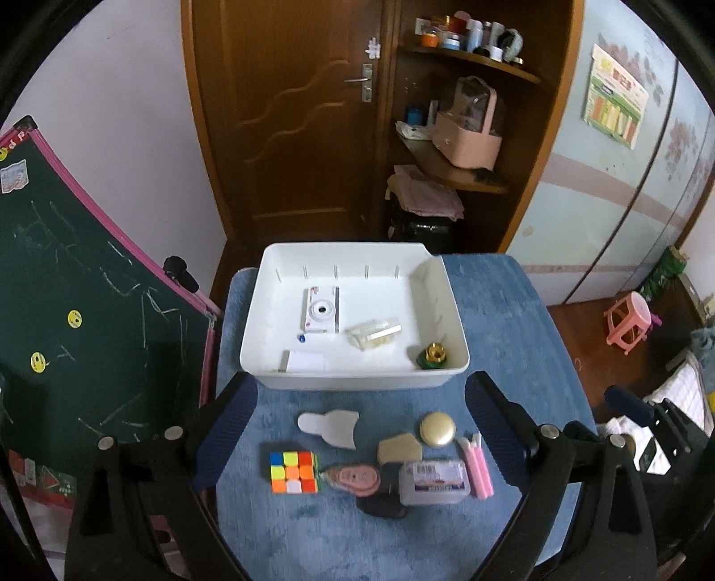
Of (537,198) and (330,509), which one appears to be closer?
(330,509)

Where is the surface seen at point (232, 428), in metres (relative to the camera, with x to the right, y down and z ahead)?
(-0.045, 0.046, 0.083)

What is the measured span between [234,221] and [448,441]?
150.3cm

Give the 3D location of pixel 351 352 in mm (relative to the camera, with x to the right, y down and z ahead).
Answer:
(-13, 88, 442)

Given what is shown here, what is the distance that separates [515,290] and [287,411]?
1.697 ft

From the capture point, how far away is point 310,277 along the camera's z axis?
1.739 ft

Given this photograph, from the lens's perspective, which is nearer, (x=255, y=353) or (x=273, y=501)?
(x=273, y=501)

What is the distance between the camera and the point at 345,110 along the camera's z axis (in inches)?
39.95

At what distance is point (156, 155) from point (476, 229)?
1267mm

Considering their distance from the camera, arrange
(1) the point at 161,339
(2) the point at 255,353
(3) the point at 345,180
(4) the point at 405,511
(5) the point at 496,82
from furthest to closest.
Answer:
1. (3) the point at 345,180
2. (5) the point at 496,82
3. (1) the point at 161,339
4. (2) the point at 255,353
5. (4) the point at 405,511

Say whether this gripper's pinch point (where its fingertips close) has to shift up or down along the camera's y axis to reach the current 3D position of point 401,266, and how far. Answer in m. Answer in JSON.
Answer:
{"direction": "up", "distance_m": 0.097}

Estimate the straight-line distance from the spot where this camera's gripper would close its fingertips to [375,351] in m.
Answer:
0.320

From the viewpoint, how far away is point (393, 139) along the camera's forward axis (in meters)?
1.139

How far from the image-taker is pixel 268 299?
461 millimetres

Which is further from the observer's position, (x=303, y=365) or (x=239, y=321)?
(x=239, y=321)

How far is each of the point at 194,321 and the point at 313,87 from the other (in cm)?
103.8

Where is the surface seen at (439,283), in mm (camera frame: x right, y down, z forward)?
(140, -27, 461)

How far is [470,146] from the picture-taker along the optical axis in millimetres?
751

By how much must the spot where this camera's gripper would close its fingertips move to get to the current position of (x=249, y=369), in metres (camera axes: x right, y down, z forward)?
(-0.149, 0.061, 0.216)

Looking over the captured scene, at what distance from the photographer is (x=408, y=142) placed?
0.947 meters

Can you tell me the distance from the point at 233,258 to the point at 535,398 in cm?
155.2

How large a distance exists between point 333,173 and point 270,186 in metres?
0.328

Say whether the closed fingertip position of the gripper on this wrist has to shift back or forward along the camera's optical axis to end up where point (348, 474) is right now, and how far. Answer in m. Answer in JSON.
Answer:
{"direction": "forward", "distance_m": 0.178}

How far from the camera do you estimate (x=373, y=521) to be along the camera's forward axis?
0.280 m

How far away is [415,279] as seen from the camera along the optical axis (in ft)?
1.766

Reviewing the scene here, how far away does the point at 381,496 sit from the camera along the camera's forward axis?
0.292 meters

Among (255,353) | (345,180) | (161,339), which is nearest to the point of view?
(255,353)
